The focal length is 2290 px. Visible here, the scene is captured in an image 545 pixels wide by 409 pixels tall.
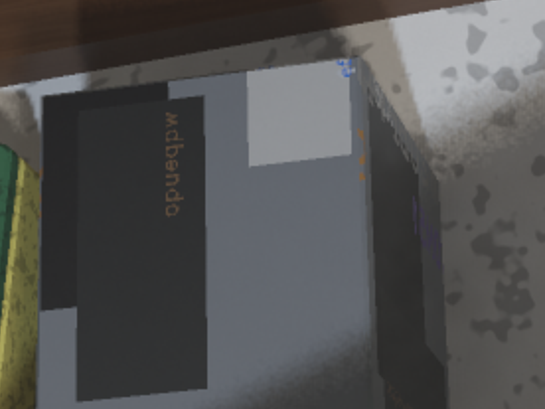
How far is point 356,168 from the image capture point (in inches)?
16.50

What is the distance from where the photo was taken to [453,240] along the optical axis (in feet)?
1.596

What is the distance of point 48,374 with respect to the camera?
422 millimetres

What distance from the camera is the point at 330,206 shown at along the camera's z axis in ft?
1.371

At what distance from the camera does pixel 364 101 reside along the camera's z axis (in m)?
0.426

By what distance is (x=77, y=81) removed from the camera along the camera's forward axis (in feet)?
1.720

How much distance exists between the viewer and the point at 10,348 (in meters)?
0.487

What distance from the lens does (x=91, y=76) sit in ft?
1.718
